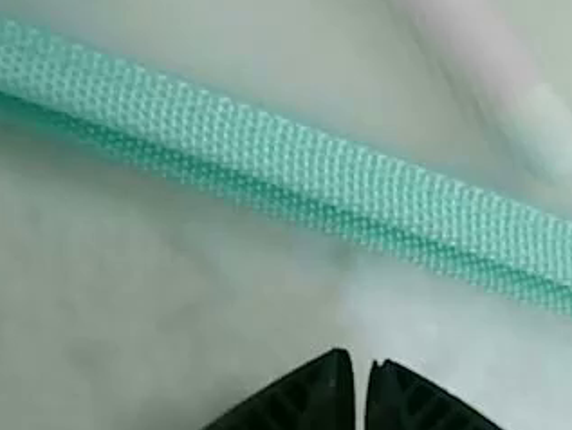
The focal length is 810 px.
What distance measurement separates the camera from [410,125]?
159mm

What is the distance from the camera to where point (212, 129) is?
0.491ft

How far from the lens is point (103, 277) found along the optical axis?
0.159 metres

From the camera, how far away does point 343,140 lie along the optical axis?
0.149 meters

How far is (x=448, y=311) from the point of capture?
16.7 cm

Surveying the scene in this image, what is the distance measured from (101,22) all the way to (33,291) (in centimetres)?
5.2

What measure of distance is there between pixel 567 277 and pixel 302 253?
50 millimetres

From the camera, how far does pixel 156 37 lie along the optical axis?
16.3 cm

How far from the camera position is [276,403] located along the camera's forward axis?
0.400 ft

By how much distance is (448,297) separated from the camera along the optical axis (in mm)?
155

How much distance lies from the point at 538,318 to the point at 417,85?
5.1 centimetres

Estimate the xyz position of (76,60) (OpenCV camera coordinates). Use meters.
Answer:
(-0.036, -0.026, 0.153)

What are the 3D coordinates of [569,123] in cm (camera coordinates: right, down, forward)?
(5.5, -1.8, 15.5)

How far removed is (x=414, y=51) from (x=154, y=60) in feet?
0.162
